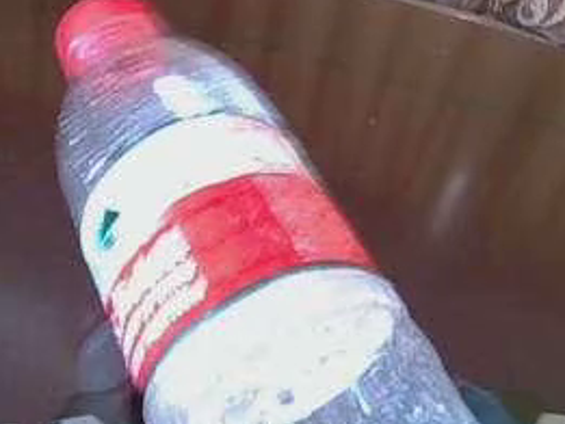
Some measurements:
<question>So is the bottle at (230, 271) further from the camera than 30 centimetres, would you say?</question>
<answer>no</answer>
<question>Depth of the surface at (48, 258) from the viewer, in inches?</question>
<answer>The surface at (48, 258) sits about 10.0 inches away.</answer>
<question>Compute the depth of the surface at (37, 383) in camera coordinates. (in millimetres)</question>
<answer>Estimated at 221 millimetres.</answer>
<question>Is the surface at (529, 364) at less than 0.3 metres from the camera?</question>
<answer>yes</answer>
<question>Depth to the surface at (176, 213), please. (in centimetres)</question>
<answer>Maybe 19.5 centimetres.</answer>
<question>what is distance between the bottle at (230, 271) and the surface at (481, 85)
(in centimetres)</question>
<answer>About 22.1 centimetres.</answer>
